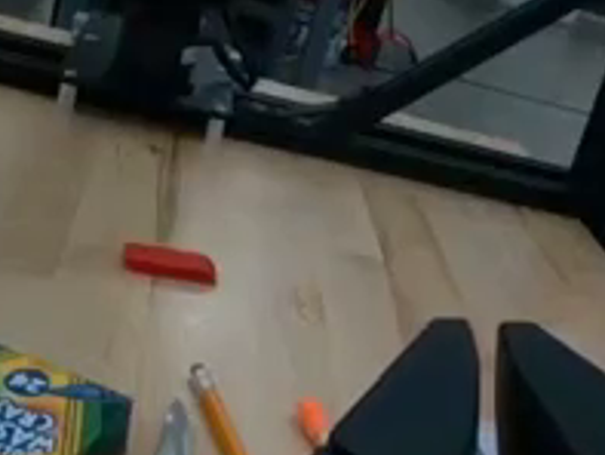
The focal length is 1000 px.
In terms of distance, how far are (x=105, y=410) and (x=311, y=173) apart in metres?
0.373

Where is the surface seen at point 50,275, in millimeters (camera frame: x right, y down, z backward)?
(-122, 23, -504)

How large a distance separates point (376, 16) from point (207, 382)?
3.130 metres

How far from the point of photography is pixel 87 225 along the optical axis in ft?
1.846

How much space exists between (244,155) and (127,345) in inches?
11.39

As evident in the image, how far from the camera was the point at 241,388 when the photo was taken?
456 millimetres

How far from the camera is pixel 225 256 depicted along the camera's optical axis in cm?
57.1

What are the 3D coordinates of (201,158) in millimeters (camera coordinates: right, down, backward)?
(-68, -48, -701)

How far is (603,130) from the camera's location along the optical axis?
77.6 cm

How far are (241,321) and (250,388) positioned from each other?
2.29 inches

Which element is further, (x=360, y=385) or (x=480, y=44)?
(x=480, y=44)

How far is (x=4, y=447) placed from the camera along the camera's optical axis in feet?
1.150

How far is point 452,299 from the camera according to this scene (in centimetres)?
59.7

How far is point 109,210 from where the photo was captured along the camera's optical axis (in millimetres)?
586

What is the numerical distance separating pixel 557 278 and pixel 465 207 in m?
0.107

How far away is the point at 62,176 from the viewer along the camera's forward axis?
2.014 ft

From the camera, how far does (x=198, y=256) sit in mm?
551

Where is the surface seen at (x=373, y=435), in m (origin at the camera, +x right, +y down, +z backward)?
(0.006, 0.016, -0.077)

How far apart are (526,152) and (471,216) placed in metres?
0.177
